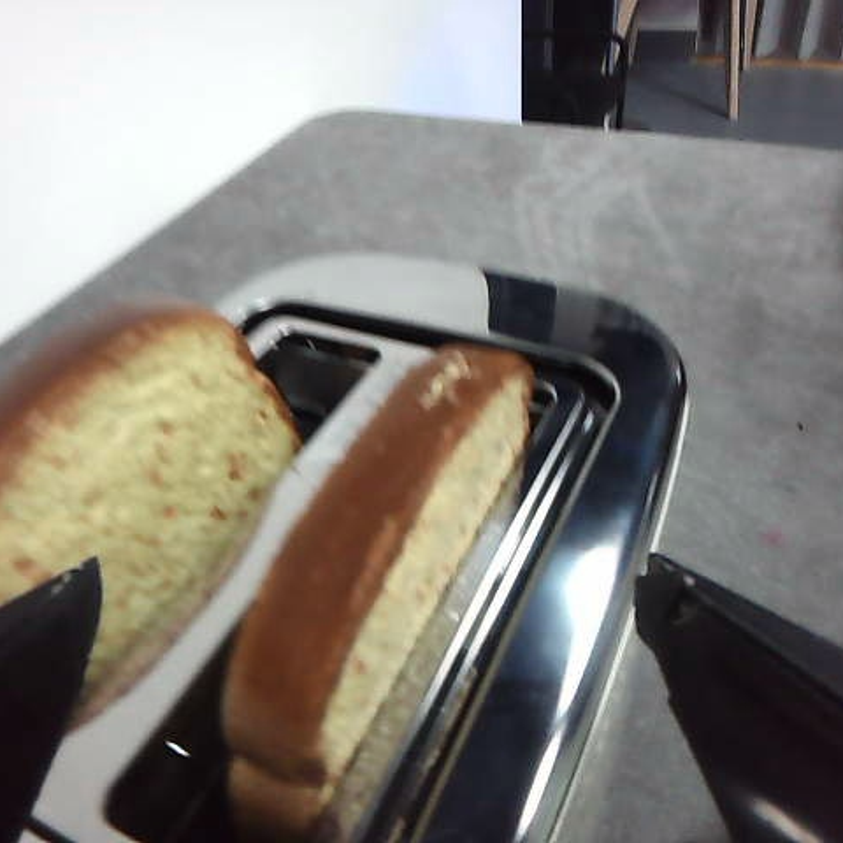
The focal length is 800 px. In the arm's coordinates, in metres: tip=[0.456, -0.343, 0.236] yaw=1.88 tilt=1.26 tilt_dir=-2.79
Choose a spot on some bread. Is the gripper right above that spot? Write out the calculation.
Bread: pixel (378, 562)
Where the gripper would land: (373, 587)
Gap right in the image ≈ 0.001 m
Gap up in the image ≈ 0.004 m
Image right, in the arm's axes = (cos(yaw), sin(yaw)) = (cos(1.88), sin(1.88)) = (-0.304, 0.953)
Image up, in the arm's axes = (-sin(yaw), cos(yaw)) = (-0.953, -0.304)
Move = gap right × image right + gap up × image up = 0.001 × (-0.304, 0.953) + 0.004 × (-0.953, -0.304) = (-0.004, 0.000) m
Target = tip + move = (0.456, -0.343) + (-0.004, 0.000) = (0.452, -0.343) m
Length of the move = √((-0.004)² + 0.000²) = 0.004 m
Lined up (within 0.02 m)? 0.004 < 0.02, so yes
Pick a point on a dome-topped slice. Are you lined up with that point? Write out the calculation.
Dome-topped slice: pixel (99, 483)
Where the gripper would land: (373, 587)
Gap right in the image ≈ -0.065 m
Gap up in the image ≈ 0.047 m
Image right, in the arm's axes = (cos(yaw), sin(yaw)) = (cos(1.88), sin(1.88)) = (-0.304, 0.953)
Image up, in the arm's axes = (-sin(yaw), cos(yaw)) = (-0.953, -0.304)
Move = gap right × image right + gap up × image up = -0.065 × (-0.304, 0.953) + 0.047 × (-0.953, -0.304) = (-0.025, -0.076) m
Target = tip + move = (0.456, -0.343) + (-0.025, -0.076) = (0.431, -0.419) m
Length of the move = √((-0.025)² + (-0.076)²) = 0.080 m
Lined up (within 0.02 m)? 0.080 ≥ 0.02, so no
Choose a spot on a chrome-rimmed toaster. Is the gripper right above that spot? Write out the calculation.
Chrome-rimmed toaster: pixel (580, 562)
Where the gripper would land: (373, 587)
Gap right in the image ≈ 0.041 m
Gap up in the image ≈ 0.032 m
Image right, in the arm's axes = (cos(yaw), sin(yaw)) = (cos(1.88), sin(1.88)) = (-0.304, 0.953)
Image up, in the arm's axes = (-sin(yaw), cos(yaw)) = (-0.953, -0.304)
Move = gap right × image right + gap up × image up = 0.041 × (-0.304, 0.953) + 0.032 × (-0.953, -0.304) = (-0.043, 0.029) m
Target = tip + move = (0.456, -0.343) + (-0.043, 0.029) = (0.413, -0.314) m
Length of the move = √((-0.043)² + 0.029²) = 0.052 m
Lined up (within 0.02 m)? 0.052 ≥ 0.02, so no
